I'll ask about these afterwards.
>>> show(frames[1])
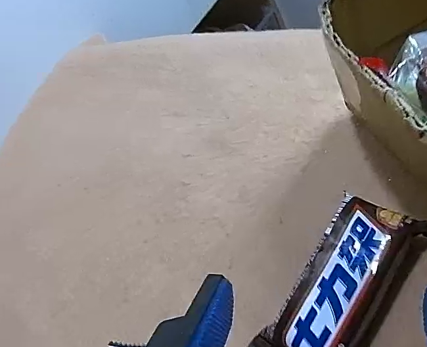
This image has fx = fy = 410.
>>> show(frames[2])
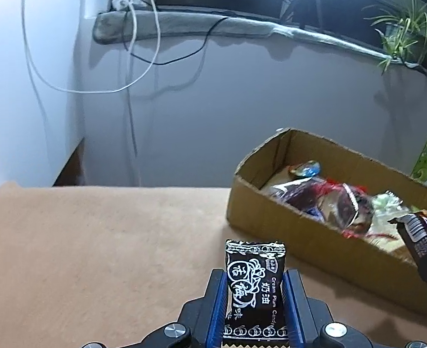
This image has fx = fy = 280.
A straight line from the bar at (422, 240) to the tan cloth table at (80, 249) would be 28.7 cm long.
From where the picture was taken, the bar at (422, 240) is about 13.1 cm away.
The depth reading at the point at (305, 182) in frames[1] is 17.6 cm.
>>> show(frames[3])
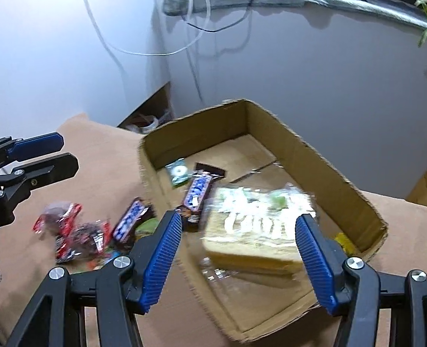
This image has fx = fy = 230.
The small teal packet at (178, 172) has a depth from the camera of 30.8 cm.
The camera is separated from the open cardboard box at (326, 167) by 22.5 cm.
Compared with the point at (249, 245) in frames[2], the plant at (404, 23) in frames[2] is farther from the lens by 42.7 cm.
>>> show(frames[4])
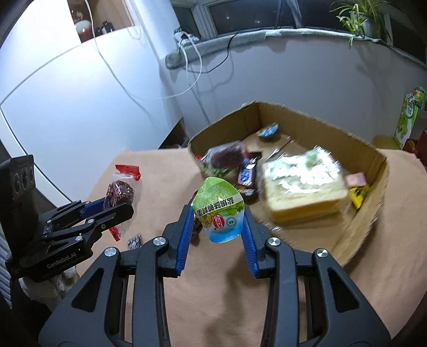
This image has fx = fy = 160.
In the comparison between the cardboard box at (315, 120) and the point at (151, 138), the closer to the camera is the cardboard box at (315, 120).
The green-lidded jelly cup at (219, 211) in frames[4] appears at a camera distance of 11.0 cm.
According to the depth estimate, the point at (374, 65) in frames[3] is 43.5 cm from the camera.
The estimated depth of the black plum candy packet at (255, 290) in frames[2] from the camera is 10.4 cm.
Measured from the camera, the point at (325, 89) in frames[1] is 20.0 cm away.
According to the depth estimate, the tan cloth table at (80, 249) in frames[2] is 24.5 cm from the camera.
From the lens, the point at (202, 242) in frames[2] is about 26.9 cm away.
